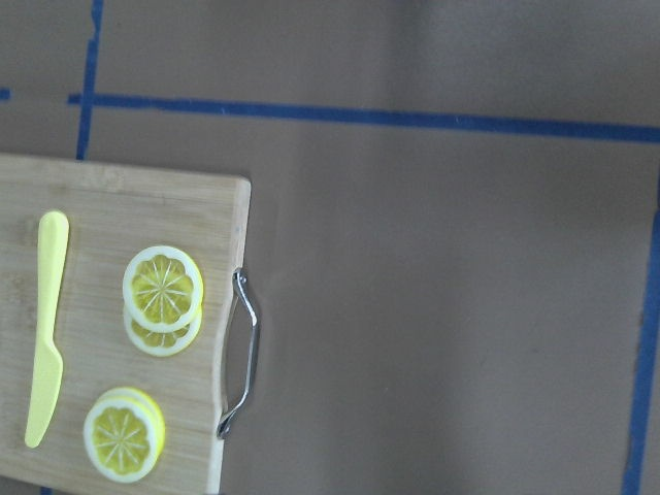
The distance from the camera to the point at [475, 455] comes out to 12.1 in.
The point at [569, 202] lies at roughly 11.6 in from the camera.
The range from the camera to the point at [624, 311] is 11.4 in.
Looking through the camera, the point at [284, 85] is about 13.0 in away.
Seen from the camera, the point at [170, 335] lies at a depth of 12.8 in.
The point at [317, 369] lies at roughly 12.9 in from the camera.
The range from the camera to the point at [466, 250] is 12.1 in.
